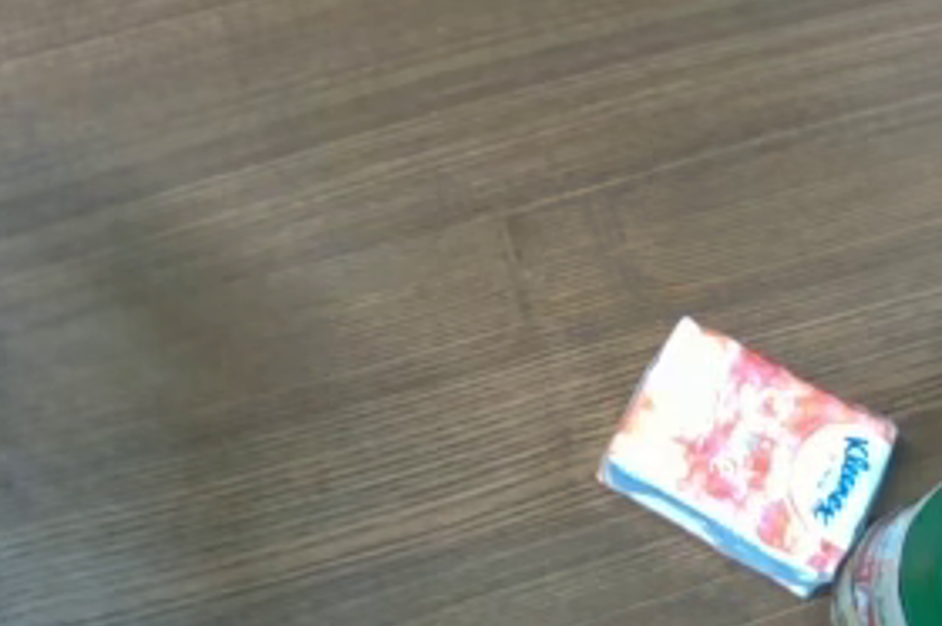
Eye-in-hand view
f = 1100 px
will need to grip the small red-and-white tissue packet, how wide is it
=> 74 mm
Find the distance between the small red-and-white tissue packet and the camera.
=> 315 mm
